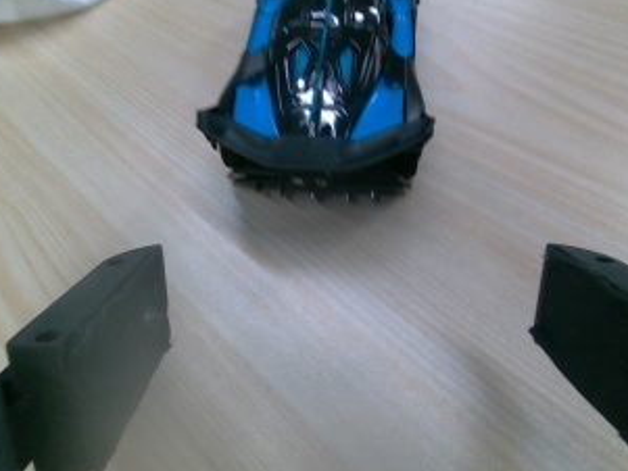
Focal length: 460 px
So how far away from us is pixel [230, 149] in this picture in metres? 0.134 meters, roughly.
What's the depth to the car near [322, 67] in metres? Its depth is about 0.146 meters.
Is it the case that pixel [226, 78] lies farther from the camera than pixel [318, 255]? yep
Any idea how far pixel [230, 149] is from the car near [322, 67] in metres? approx 0.041 meters
